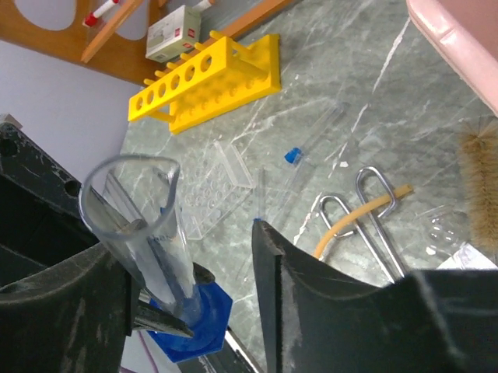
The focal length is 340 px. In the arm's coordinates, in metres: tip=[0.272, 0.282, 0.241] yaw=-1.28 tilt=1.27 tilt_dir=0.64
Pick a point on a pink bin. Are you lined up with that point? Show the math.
Pink bin: pixel (464, 35)
Spot straight below the gripper: (403, 247)
Error right in the image ≈ 0.093 m
Error up in the image ≈ 0.086 m
Image right, in the arm's axes = (cos(yaw), sin(yaw)) = (cos(-1.28), sin(-1.28)) = (0.287, -0.958)
Image up, in the arm's axes = (-sin(yaw), cos(yaw)) = (0.958, 0.287)
Move = error right * image right + error up * image up = 0.093 * (0.287, -0.958) + 0.086 * (0.958, 0.287) = (0.109, -0.064) m
Goal = tip + move = (0.272, 0.282) + (0.109, -0.064) = (0.381, 0.218) m
Distance to move = sqrt(0.109^2 + (-0.064)^2) = 0.126 m
Lined up (within 0.02 m)? 0.126 >= 0.02, so no
